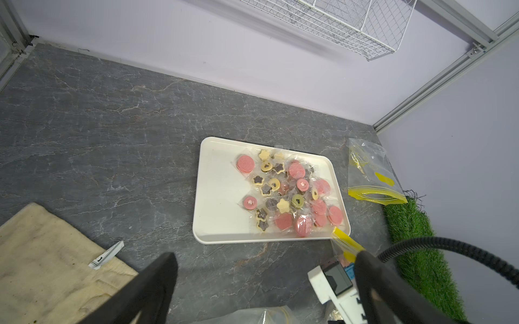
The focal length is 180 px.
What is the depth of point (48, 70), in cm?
38.9
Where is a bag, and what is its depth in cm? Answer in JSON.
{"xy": [373, 186], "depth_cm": 53.9}
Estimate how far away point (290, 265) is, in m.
0.395
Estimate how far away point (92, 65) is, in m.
0.434
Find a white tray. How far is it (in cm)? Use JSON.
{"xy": [222, 222], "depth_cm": 37.8}
